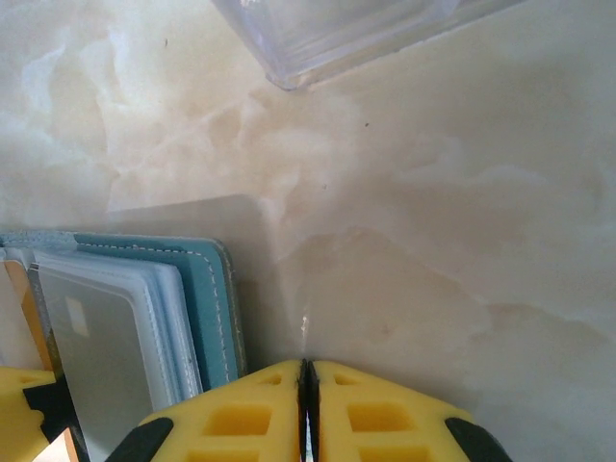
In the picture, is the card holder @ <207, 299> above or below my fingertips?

Above.

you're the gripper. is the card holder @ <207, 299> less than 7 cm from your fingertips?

Yes.

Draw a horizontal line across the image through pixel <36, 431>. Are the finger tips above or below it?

Above.

